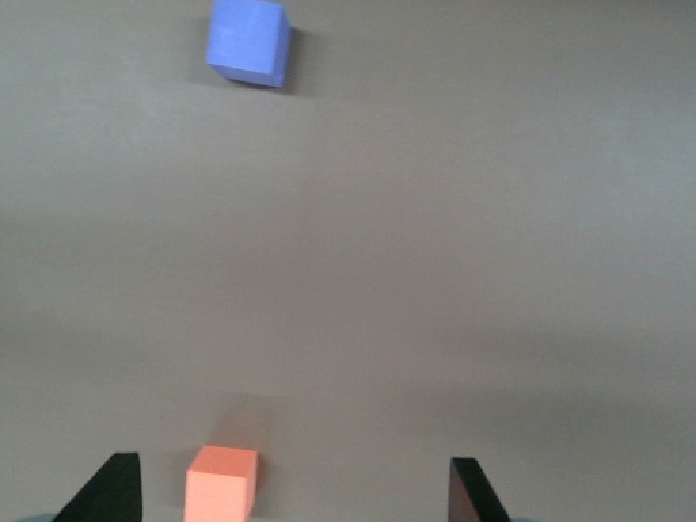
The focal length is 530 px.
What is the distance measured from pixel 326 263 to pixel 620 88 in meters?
0.337

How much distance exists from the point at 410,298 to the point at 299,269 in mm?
120

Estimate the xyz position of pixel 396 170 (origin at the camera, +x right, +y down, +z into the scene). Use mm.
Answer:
(49, -91, 534)

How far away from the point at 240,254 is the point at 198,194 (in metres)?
0.075

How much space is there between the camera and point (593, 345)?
1.816 ft

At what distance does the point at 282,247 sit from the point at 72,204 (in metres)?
0.226

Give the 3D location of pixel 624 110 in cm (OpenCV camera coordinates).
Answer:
(27.1, -14.8, 52.3)

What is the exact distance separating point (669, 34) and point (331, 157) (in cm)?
34.5

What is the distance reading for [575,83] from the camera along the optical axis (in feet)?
1.709

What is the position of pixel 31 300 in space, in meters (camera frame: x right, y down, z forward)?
(-0.343, 0.043, 0.556)

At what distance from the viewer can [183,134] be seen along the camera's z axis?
53.2cm

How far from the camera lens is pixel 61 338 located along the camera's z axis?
561 millimetres

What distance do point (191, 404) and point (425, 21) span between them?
0.466m

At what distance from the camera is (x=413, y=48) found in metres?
0.519

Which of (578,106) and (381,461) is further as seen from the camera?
(381,461)

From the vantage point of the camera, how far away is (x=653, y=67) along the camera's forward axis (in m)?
0.518

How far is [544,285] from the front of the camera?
546mm

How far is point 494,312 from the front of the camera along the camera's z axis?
0.551m

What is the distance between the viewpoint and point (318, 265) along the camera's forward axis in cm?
54.7

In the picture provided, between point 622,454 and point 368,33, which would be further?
point 622,454
